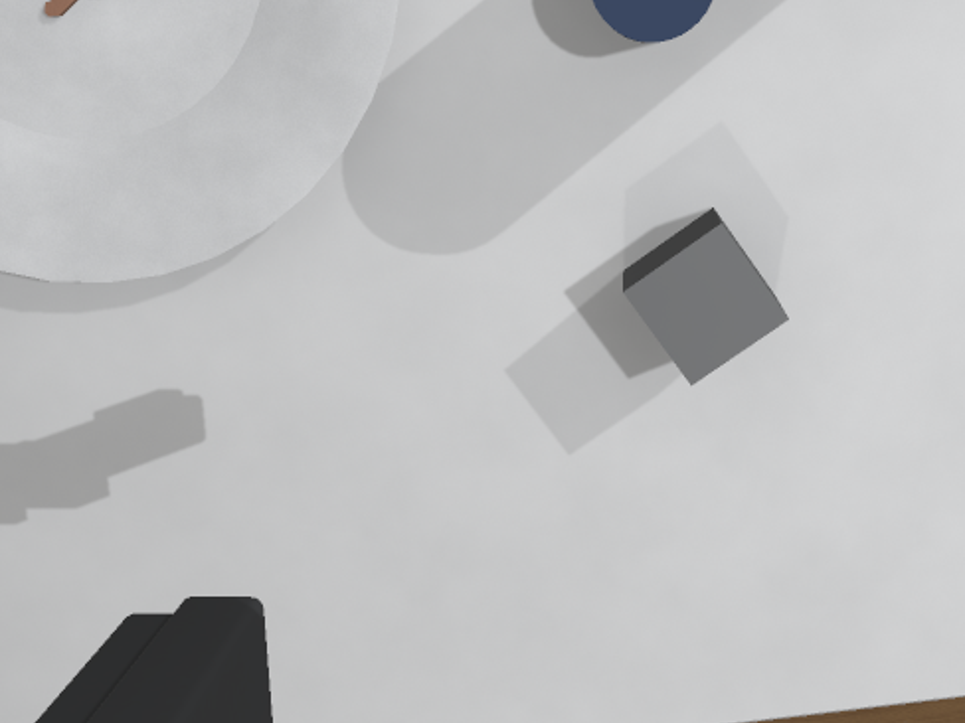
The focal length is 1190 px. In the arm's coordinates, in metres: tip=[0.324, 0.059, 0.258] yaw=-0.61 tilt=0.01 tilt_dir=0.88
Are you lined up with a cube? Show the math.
Cube: pixel (702, 297)
Spot straight below the gripper: (629, 220)
Offset right in the picture ≈ 0.026 m
Offset up in the picture ≈ -0.021 m
Picture right, in the arm's axes = (cos(yaw), sin(yaw)) = (cos(-0.61), sin(-0.61)) = (0.820, -0.573)
Picture up, in the arm's axes = (-sin(yaw), cos(yaw)) = (0.573, 0.820)
Move = offset right × picture right + offset up × picture up = 0.026 × (0.820, -0.573) + (-0.021) × (0.573, 0.820) = (0.009, -0.032) m
New position = tip + move = (0.324, 0.059) + (0.009, -0.032) = (0.333, 0.027) m
Length of the move = √(0.009² + (-0.032)²) = 0.033 m
Lined up (within 0.02 m)? 0.033 ≥ 0.02, so no
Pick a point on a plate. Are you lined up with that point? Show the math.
Plate: pixel (103, 87)
Spot straight below the gripper: (629, 220)
Offset right in the picture ≈ -0.198 m
Offset up in the picture ≈ 0.051 m
Picture right, in the arm's axes = (cos(yaw), sin(yaw)) = (cos(-0.61), sin(-0.61)) = (0.820, -0.573)
Picture up, in the arm's axes = (-sin(yaw), cos(yaw)) = (0.573, 0.820)
Move = offset right × picture right + offset up × picture up = -0.198 × (0.820, -0.573) + 0.051 × (0.573, 0.820) = (-0.133, 0.155) m
New position = tip + move = (0.324, 0.059) + (-0.133, 0.155) = (0.191, 0.214) m
Length of the move = √((-0.133)² + 0.155²) = 0.204 m
Lined up (within 0.02 m)? 0.204 ≥ 0.02, so no
